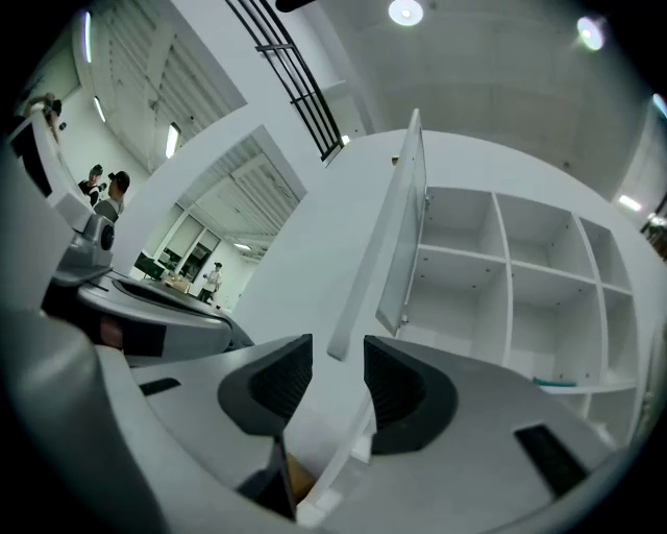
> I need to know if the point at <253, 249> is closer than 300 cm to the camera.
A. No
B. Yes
A
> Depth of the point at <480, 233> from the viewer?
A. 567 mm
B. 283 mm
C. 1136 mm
A
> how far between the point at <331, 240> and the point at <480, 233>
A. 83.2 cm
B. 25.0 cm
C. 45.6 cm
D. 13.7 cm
A
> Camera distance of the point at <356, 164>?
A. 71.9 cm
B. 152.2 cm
B
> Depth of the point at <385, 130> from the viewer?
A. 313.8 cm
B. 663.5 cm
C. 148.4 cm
A
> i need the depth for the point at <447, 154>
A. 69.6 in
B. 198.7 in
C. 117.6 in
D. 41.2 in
D
